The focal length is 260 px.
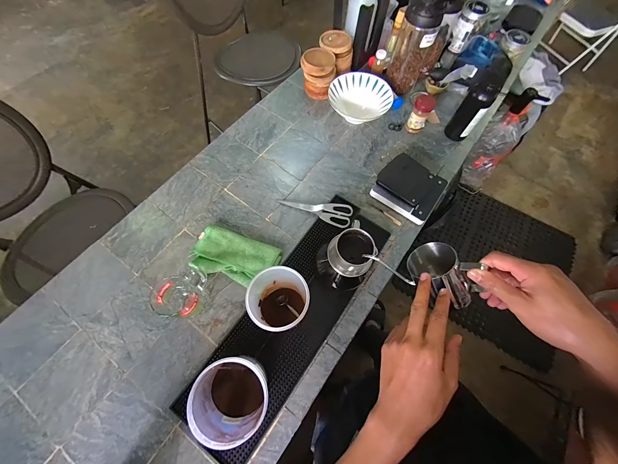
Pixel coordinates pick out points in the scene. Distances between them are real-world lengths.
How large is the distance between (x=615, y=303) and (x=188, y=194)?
2074 mm

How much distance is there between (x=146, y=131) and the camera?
191.4 cm

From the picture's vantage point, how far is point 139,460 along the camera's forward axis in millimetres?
481

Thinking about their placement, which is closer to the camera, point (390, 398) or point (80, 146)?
point (390, 398)

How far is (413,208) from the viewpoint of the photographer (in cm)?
67.6

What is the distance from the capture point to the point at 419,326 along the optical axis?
0.332m

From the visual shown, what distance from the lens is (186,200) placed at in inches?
27.84

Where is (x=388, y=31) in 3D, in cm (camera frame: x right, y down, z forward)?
(26.6, -67.0, 87.6)

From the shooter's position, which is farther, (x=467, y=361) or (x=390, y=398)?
(x=467, y=361)

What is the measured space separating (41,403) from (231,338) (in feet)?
1.246

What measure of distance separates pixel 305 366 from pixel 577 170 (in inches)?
93.64

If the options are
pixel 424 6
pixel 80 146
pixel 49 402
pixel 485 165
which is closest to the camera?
pixel 49 402

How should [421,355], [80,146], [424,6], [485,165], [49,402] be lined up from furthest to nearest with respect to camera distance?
[80,146]
[485,165]
[424,6]
[49,402]
[421,355]

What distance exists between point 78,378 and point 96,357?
4.3 centimetres

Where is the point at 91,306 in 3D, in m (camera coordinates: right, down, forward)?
(-0.490, 0.167, 0.591)

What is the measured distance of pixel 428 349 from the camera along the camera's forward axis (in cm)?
31.1

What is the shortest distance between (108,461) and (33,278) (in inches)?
37.54

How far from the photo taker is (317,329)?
0.590 m

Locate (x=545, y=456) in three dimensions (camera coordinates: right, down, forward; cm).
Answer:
(112.5, 107.0, 124.9)

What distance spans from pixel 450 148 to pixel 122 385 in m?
1.024

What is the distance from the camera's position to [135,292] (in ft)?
1.979

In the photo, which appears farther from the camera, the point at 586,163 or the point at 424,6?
the point at 586,163

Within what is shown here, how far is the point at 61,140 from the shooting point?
184.6 centimetres
